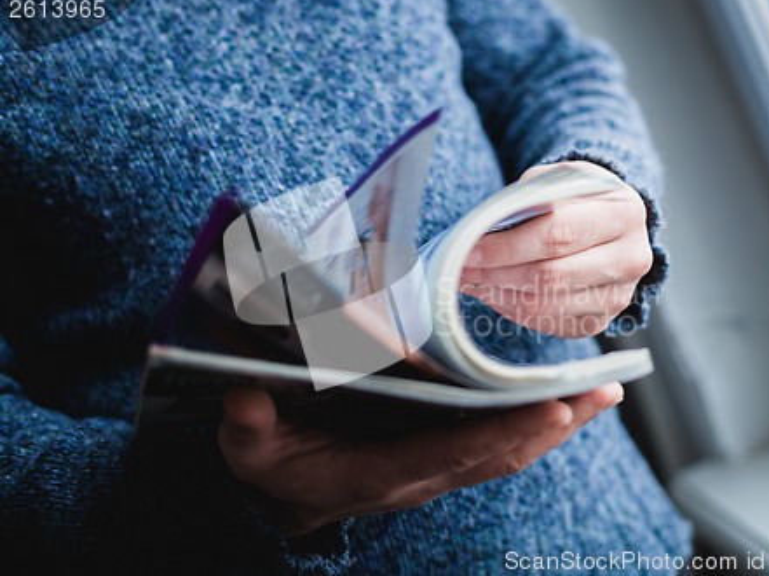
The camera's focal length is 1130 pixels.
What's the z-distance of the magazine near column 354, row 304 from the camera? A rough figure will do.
~55 cm
